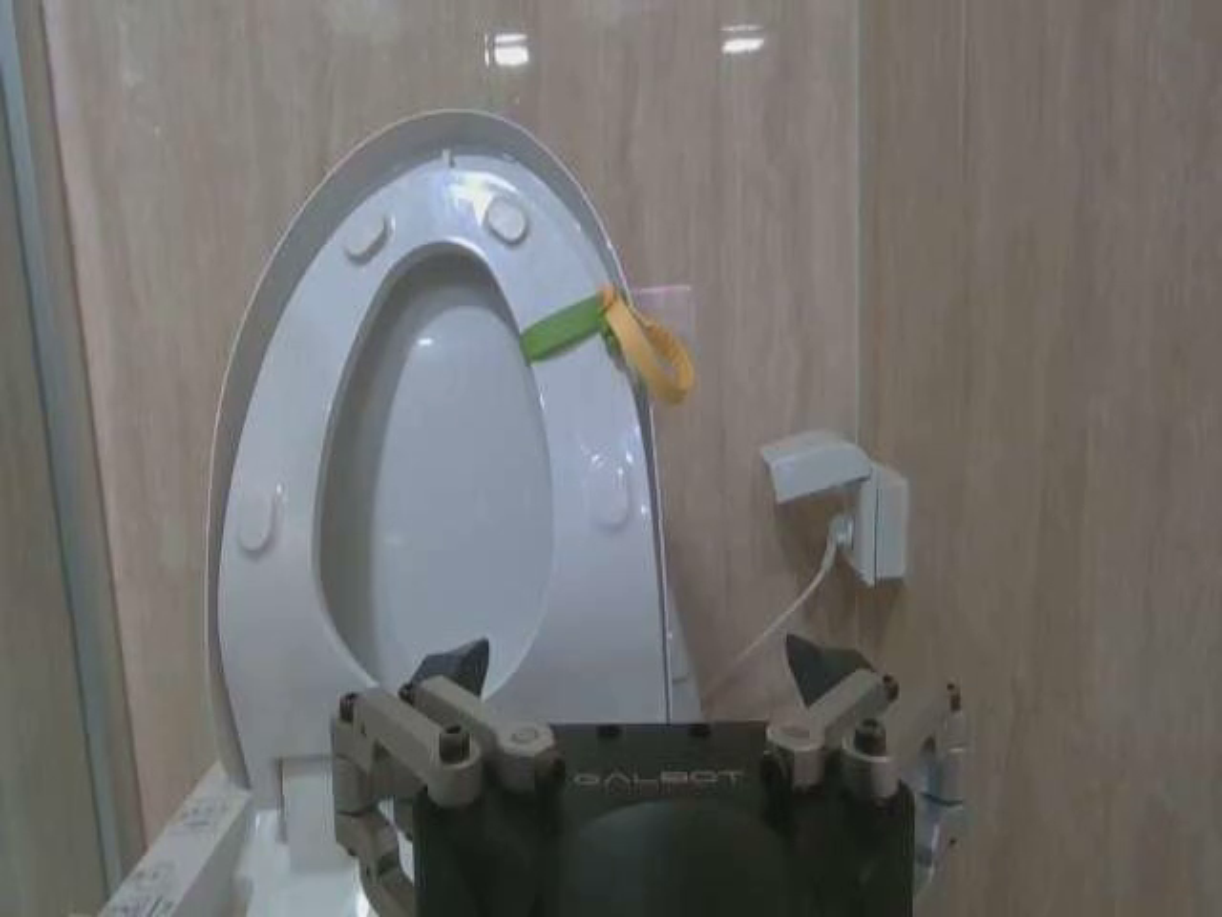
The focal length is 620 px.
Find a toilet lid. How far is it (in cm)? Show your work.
Location: (422, 491)
Edges: (212, 461), (648, 430)
Size in the image = √((648 − 212)² + (461 − 430)²) = 437 px
Physical size ≈ 38.4 cm
Distance = focal length × physical size ÷ size in the image = 620 × 38.4 ÷ 437 = 54.5 cm
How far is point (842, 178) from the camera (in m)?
0.84
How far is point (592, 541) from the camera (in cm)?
50.0
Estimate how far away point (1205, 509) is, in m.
0.35
